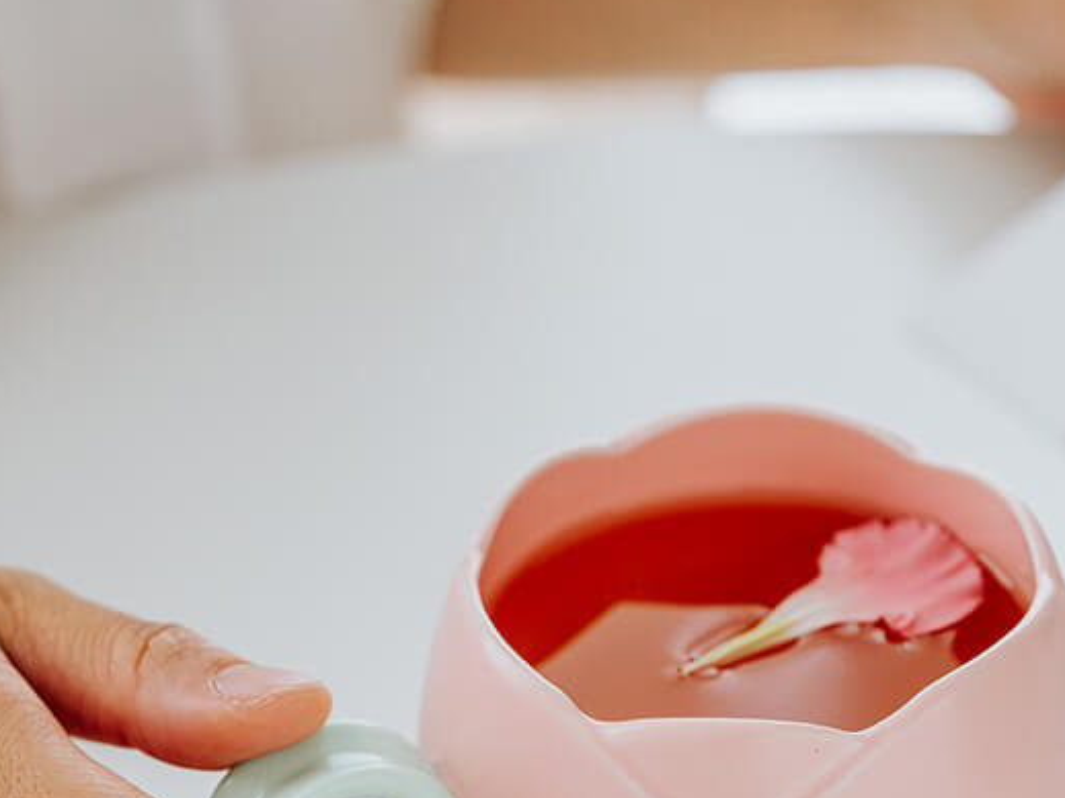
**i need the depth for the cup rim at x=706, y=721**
From the viewpoint of this photo, the cup rim at x=706, y=721 is 41.9 cm away.

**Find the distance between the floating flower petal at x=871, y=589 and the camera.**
Along the camera's viewing axis, the floating flower petal at x=871, y=589 is 45.8 cm out.

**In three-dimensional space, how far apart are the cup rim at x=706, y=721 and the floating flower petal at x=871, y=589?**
The vector from the cup rim at x=706, y=721 to the floating flower petal at x=871, y=589 has a length of 4.9 cm.

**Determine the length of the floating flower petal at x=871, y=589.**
The longest visible dimension of the floating flower petal at x=871, y=589 is 4.3 cm.

